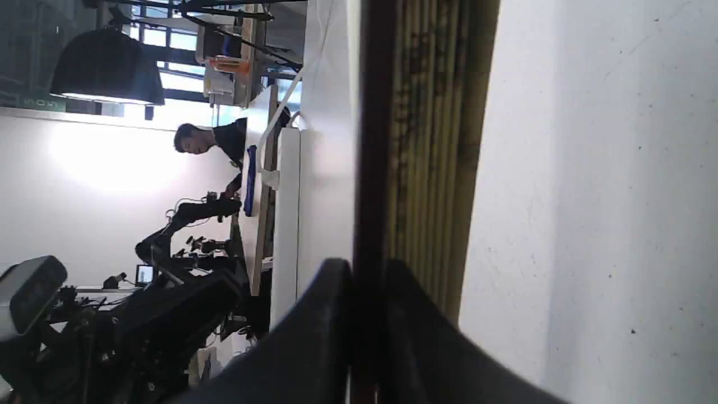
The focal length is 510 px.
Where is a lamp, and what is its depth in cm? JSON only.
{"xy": [105, 72], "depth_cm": 371.4}
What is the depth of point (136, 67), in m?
3.77
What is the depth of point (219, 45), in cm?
333.9
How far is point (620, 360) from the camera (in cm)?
17.5
